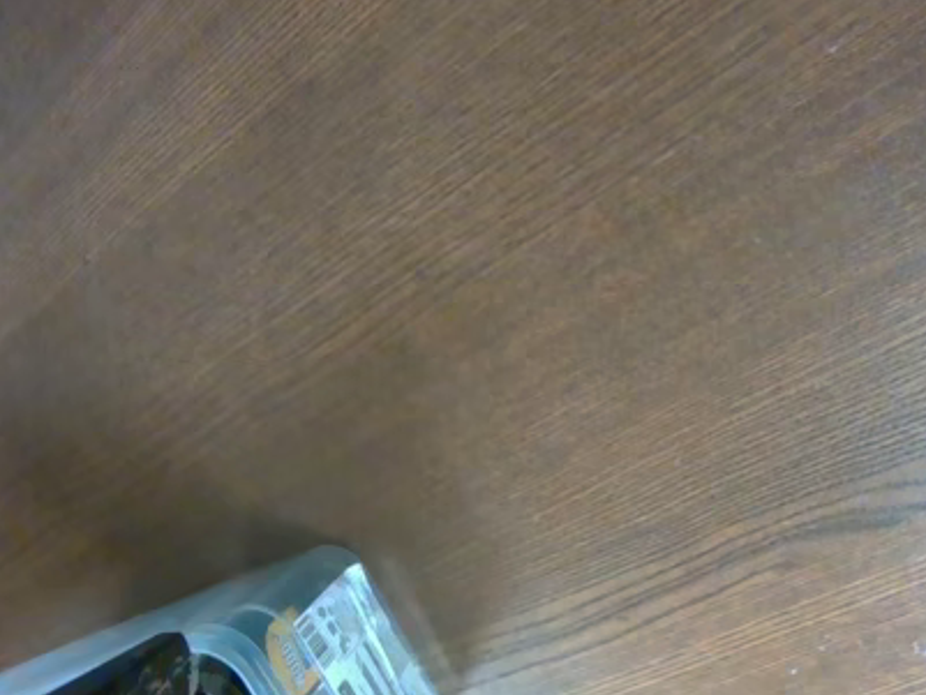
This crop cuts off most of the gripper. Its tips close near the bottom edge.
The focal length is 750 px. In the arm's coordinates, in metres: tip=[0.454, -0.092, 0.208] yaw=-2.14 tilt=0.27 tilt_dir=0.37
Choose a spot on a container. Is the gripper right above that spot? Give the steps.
Container: at (289, 631)
Spot straight below the gripper: (680, 350)
Error right in the picture ≈ -0.144 m
Error up in the picture ≈ -0.109 m
Picture right, in the arm's axes = (cos(yaw), sin(yaw)) = (cos(-2.14), sin(-2.14)) = (-0.539, -0.842)
Picture up, in the arm's axes = (-sin(yaw), cos(yaw)) = (0.842, -0.539)
Move = error right · picture right + error up · picture up = -0.144 · (-0.539, -0.842) + (-0.109) · (0.842, -0.539) = (-0.014, 0.180) m
Goal = tip + move = (0.454, -0.092) + (-0.014, 0.180) = (0.440, 0.088) m
Length of the move = √((-0.014)² + 0.180²) = 0.181 m
Lined up (within 0.02 m)? 0.181 ≥ 0.02, so no
